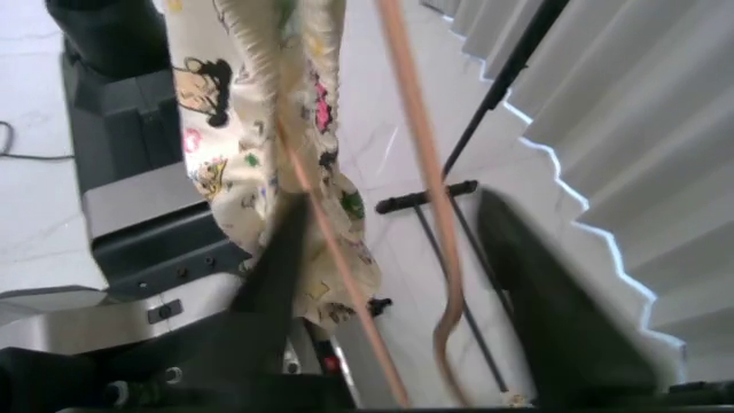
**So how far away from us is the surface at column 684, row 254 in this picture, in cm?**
I'd say 112.6 centimetres.

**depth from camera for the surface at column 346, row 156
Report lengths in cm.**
Depth: 134.7 centimetres.

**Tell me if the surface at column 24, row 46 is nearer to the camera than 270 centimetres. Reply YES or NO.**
YES

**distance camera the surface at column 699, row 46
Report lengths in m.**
About 0.990 metres from the camera.

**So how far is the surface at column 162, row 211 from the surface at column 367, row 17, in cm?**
Close to 174.7 centimetres.

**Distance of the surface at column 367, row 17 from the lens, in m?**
1.792 metres or so.

